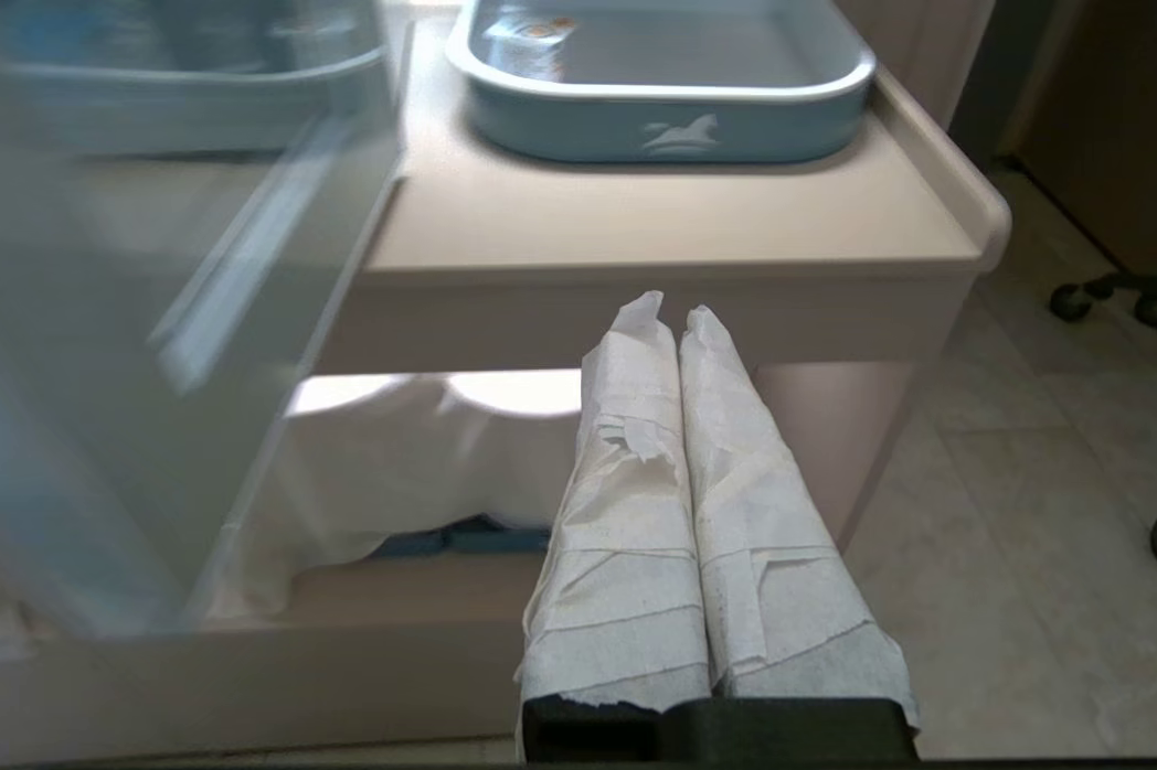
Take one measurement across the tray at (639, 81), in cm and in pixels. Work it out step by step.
True size ≈ 31.3 cm
Edge pixels: (469, 81), (871, 81)
Apparent size = 871 − 469 = 402 px
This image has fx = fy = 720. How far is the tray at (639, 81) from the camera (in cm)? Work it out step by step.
Depth = focal length × true size / apparent size = 720 × 31.3 / 402 = 56.1 cm
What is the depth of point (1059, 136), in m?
2.22
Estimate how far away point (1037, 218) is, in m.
2.12
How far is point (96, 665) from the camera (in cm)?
84.4
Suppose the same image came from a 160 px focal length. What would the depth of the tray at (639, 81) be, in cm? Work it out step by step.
Depth = focal length × true size / apparent size = 160 × 31.3 / 402 = 12.5 cm
